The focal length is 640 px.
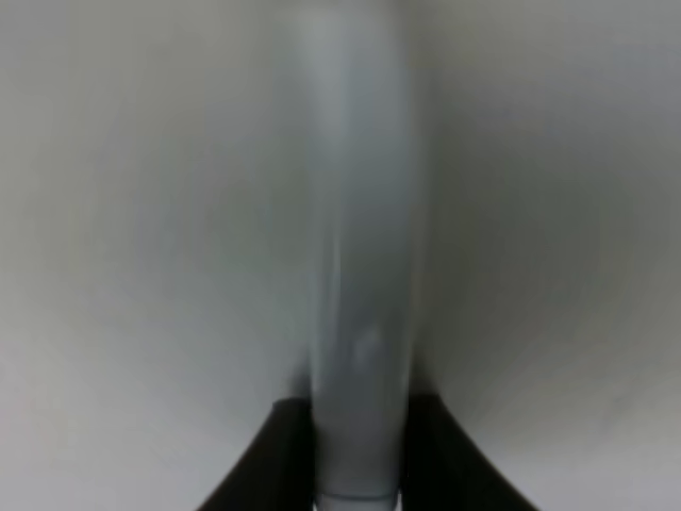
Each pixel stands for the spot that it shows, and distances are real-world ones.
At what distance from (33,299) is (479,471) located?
0.264ft

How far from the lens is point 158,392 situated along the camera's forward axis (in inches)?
4.84

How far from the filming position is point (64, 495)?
144 mm

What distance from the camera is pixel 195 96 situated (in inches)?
3.65

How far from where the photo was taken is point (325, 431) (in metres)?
0.105

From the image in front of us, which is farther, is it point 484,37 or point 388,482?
point 388,482

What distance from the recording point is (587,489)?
0.404 ft

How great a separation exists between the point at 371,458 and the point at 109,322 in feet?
0.171

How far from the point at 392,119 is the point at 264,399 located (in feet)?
0.191

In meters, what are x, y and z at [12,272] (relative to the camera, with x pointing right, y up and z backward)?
(-0.057, -0.002, -0.112)

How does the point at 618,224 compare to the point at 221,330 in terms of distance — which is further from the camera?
the point at 221,330

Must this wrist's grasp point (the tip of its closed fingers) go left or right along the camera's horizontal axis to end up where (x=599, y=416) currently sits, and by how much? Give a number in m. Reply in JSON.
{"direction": "right", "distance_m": 0.041}

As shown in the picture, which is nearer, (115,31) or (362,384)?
(115,31)

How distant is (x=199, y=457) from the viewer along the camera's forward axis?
0.132m

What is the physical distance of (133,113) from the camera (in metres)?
0.093

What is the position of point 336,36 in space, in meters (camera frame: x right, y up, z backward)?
(-0.001, 0.030, -0.087)

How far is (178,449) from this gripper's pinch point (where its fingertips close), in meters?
0.039

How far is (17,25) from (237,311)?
5.4 cm

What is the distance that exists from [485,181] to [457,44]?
0.020 metres

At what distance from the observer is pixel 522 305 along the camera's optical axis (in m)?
0.104

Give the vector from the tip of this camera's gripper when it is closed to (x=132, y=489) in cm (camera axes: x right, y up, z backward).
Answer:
(-4.9, -1.9, -1.6)

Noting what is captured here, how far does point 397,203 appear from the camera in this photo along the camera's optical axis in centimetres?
9.8

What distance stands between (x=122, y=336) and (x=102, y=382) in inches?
0.52

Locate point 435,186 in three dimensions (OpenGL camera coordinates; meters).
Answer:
(0.013, 0.011, -0.096)
